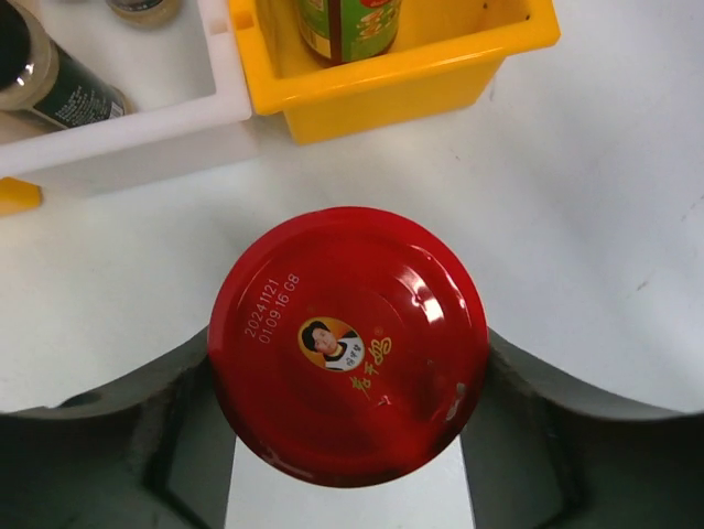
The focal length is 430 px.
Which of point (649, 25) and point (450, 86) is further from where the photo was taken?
point (649, 25)

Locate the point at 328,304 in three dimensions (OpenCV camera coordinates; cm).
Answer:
(-0.5, 0.9, 9.8)

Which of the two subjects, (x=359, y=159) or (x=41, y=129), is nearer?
(x=41, y=129)

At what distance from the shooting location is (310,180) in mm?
235

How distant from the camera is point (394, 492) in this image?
0.229 meters

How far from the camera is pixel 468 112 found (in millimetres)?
238

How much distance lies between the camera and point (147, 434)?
0.071 m

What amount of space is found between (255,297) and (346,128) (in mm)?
150

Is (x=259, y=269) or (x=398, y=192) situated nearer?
(x=259, y=269)

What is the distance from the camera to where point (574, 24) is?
24.2 centimetres

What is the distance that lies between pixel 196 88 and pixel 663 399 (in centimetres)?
30.8

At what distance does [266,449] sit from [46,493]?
5.0 centimetres

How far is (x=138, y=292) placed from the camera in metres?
0.231

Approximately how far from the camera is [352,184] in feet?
0.773

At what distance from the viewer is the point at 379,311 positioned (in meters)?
0.099

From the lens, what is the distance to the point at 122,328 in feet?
0.755

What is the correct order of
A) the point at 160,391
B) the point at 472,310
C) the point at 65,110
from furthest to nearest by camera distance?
1. the point at 65,110
2. the point at 472,310
3. the point at 160,391

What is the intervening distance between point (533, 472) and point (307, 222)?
0.222 ft

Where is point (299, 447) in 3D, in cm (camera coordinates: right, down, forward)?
(-1.2, 4.2, 9.7)

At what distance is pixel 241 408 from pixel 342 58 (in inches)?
7.17

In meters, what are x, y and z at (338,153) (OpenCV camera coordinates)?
(-0.007, -0.061, 0.236)

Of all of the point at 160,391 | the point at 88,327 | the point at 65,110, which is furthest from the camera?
the point at 88,327

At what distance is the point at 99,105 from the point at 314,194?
0.112 metres
